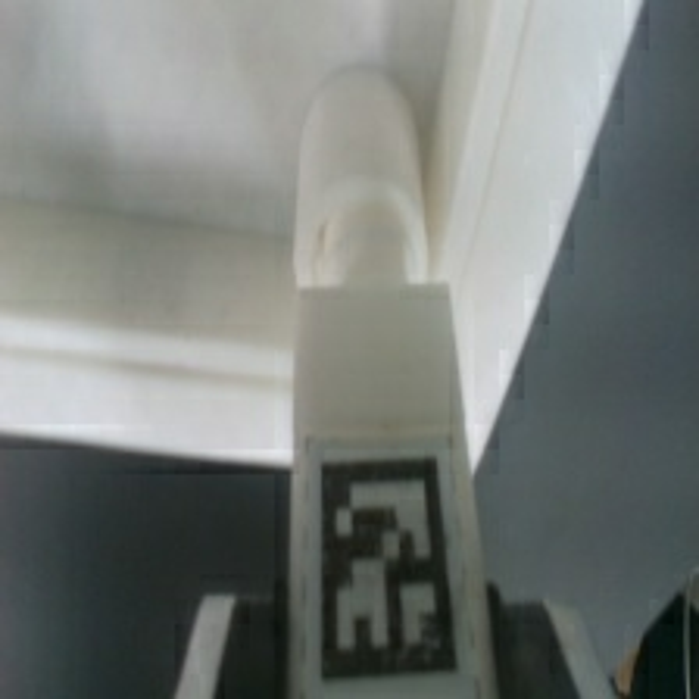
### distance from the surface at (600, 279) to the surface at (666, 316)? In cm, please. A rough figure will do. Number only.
3

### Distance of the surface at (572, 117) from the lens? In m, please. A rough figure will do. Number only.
0.11

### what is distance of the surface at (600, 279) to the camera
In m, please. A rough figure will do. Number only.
0.17

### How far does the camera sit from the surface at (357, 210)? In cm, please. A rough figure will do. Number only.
11

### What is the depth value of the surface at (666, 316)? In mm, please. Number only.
174

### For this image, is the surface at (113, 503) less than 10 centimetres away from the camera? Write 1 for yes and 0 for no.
0

